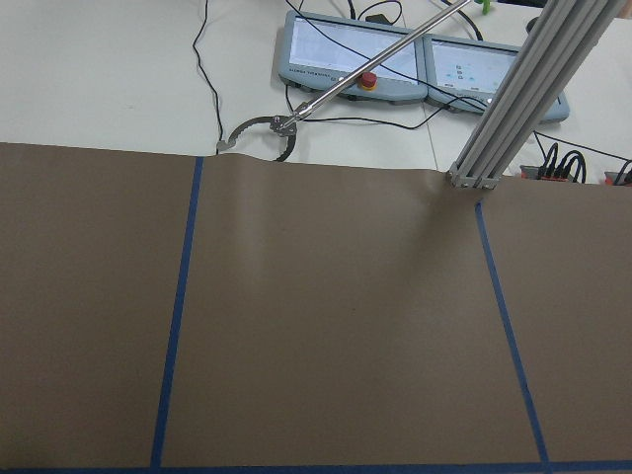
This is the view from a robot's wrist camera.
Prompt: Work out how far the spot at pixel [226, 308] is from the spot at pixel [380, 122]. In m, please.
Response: 0.522 m.

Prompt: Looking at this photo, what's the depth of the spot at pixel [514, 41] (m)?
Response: 1.099 m.

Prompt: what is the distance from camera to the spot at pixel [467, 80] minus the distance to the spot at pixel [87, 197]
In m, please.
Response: 0.362 m.

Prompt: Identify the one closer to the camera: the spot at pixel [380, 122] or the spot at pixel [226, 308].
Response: The spot at pixel [226, 308].

